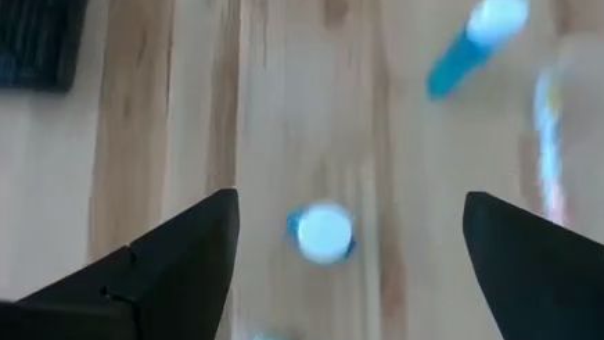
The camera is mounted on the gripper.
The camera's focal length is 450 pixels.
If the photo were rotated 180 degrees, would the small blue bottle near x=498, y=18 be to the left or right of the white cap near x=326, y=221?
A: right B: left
B: left
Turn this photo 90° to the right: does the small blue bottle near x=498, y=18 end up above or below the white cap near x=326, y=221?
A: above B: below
B: below
